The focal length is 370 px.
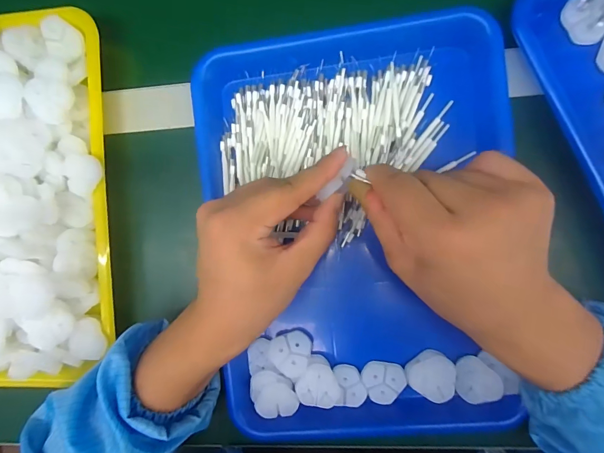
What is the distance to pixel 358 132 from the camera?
0.310 meters

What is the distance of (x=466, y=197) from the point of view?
197 mm

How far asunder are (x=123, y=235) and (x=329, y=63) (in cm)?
24.1

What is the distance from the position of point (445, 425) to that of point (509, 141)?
23.7cm

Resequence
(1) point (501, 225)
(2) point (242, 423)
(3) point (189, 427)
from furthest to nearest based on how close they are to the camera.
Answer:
1. (2) point (242, 423)
2. (3) point (189, 427)
3. (1) point (501, 225)

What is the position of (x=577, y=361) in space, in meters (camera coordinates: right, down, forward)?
(0.168, 0.082, 0.223)

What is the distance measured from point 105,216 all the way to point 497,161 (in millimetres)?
310

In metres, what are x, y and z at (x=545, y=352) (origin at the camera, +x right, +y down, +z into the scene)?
(0.150, 0.078, 0.226)

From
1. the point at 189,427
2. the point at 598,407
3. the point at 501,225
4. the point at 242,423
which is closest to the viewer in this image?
the point at 501,225

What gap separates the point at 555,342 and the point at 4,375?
1.436 ft

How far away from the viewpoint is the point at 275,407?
12.18 inches

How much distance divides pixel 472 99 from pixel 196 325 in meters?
0.278

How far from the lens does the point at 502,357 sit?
0.768ft

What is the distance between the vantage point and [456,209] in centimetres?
19.6

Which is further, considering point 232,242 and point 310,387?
point 310,387

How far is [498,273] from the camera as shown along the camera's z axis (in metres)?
0.202

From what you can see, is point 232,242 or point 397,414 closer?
point 232,242

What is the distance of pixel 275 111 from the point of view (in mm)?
310

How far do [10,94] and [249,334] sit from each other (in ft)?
0.907

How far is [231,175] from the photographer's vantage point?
1.049 ft

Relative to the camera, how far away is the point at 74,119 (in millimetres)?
326

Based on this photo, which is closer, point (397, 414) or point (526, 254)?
point (526, 254)

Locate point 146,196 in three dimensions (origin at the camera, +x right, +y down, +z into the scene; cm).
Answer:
(-14.9, -2.8, 35.1)
